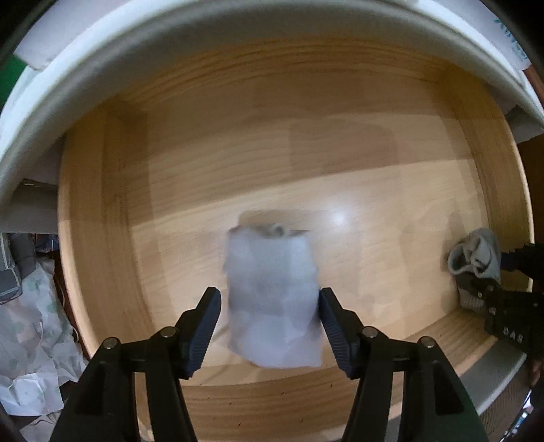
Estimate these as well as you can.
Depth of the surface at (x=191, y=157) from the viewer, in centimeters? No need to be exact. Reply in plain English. From the lens, the surface at (x=191, y=157) is about 16 cm away.
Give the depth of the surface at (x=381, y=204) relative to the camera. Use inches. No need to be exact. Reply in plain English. From where the picture was taken, the surface at (x=381, y=204) is about 6 in away.
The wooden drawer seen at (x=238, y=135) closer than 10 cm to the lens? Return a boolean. False
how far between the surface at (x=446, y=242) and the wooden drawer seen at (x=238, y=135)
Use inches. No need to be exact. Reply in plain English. Going straight from the surface at (x=446, y=242) to the wooden drawer seen at (x=238, y=135) covers 9 in.
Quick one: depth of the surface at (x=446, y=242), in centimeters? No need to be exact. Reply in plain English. Along the camera's viewing axis, the surface at (x=446, y=242) is 15 cm out.
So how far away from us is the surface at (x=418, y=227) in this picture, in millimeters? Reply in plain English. The surface at (x=418, y=227) lies at roughly 150 mm from the camera.
